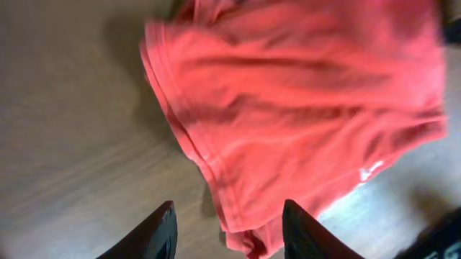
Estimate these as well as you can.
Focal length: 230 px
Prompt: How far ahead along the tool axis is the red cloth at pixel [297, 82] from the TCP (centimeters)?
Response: Close to 16.5 centimeters.

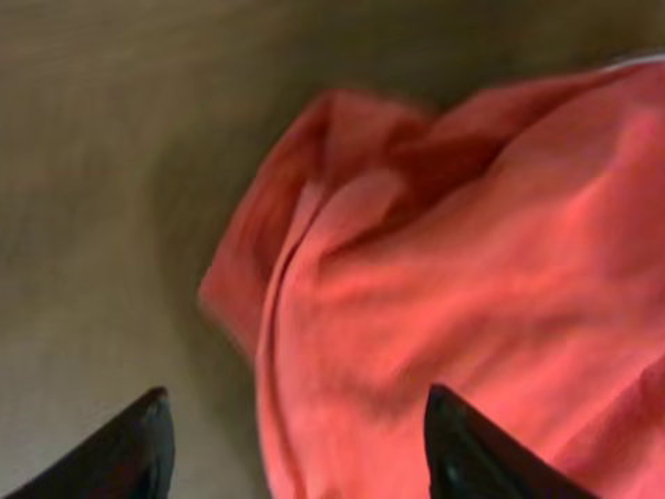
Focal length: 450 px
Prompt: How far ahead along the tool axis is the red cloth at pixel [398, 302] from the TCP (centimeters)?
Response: Close to 6.7 centimeters.

